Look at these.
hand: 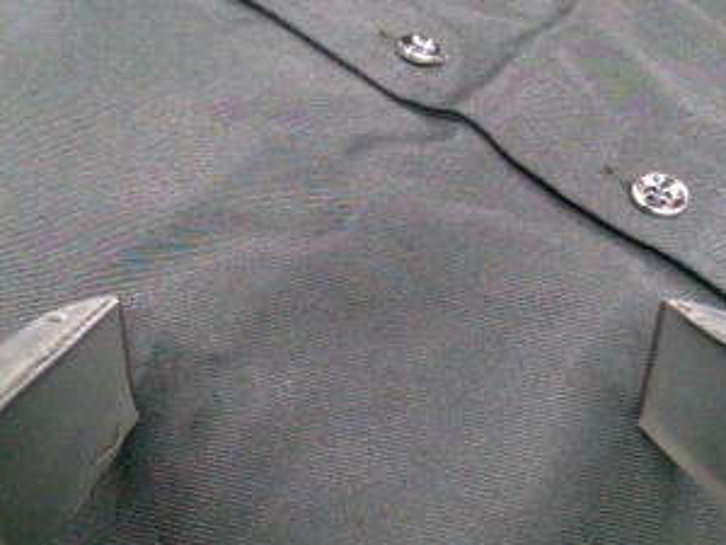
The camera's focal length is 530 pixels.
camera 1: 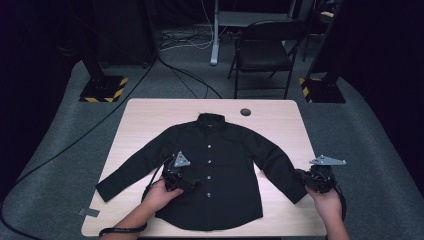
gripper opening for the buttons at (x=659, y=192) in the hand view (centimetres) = 1.2
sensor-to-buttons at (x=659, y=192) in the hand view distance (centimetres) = 11.2
